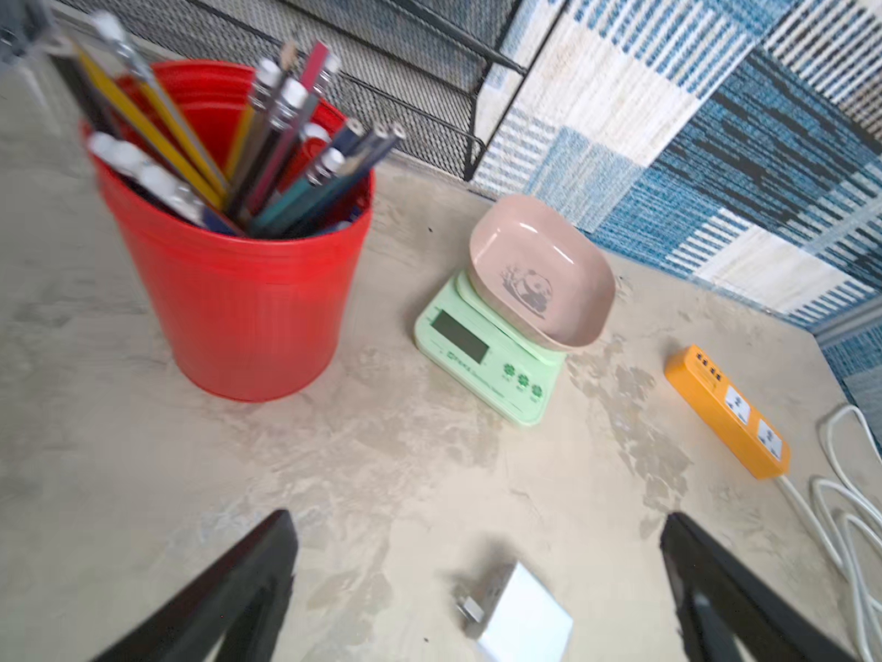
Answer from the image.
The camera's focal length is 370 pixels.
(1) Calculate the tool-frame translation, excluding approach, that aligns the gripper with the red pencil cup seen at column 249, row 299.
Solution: Move 0.101 metres to the left and 0.023 metres up.
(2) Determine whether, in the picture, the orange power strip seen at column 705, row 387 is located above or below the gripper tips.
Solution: In the picture, the orange power strip seen at column 705, row 387 is above the gripper tips.
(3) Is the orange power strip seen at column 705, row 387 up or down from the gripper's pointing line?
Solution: Go down.
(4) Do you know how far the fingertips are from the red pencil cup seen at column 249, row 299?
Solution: 0.134 metres away.
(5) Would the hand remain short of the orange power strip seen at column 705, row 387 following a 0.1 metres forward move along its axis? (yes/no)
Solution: yes
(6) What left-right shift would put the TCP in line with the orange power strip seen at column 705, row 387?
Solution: 0.249 metres to the right, more or less.
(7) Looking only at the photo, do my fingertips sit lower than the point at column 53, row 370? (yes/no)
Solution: Yes.
